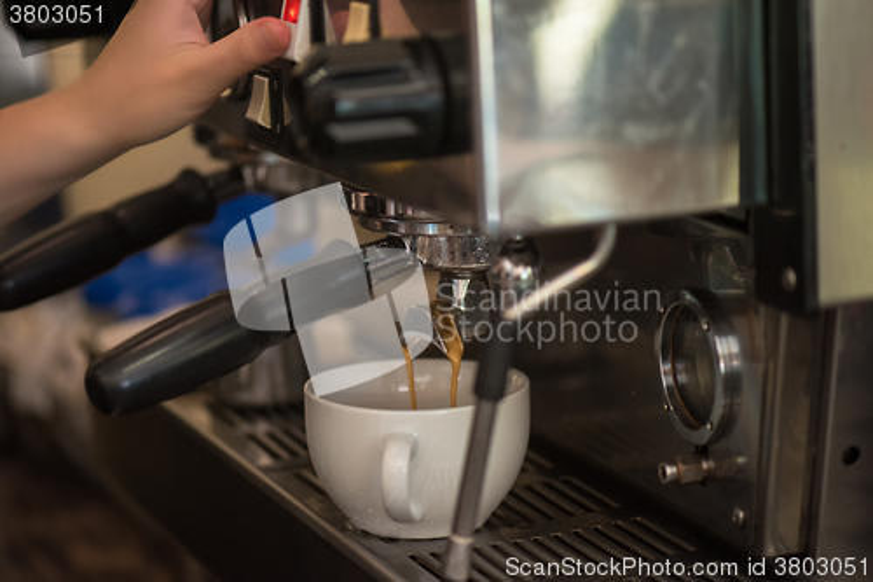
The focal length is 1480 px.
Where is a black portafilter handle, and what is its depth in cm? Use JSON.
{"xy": [175, 357], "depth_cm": 62.8}
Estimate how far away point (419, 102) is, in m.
0.492
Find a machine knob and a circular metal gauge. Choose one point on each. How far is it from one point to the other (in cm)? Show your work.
Machine knob: pixel (383, 100), depth ≈ 49.0 cm
Circular metal gauge: pixel (697, 364), depth ≈ 61.9 cm
Difference across the image ≈ 15.7 cm
Depth difference = 61.9 - 49.0 = 12.9 cm
Total distance = sqrt(difference across the image^2 + depth difference^2) = sqrt(15.7^2 + 12.9^2) = 20.3 cm
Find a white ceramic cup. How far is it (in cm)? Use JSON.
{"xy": [411, 448], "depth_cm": 62.1}
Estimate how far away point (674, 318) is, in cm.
62.8
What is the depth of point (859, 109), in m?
0.513
